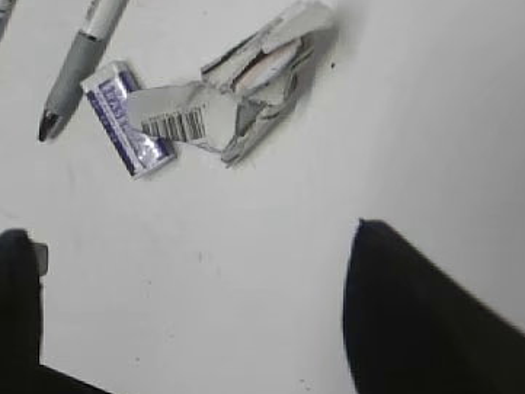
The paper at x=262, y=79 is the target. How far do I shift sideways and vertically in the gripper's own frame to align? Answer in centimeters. Right by 3.0 centimeters and down by 2.4 centimeters.
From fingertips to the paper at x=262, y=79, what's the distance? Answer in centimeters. 16.7 centimeters.
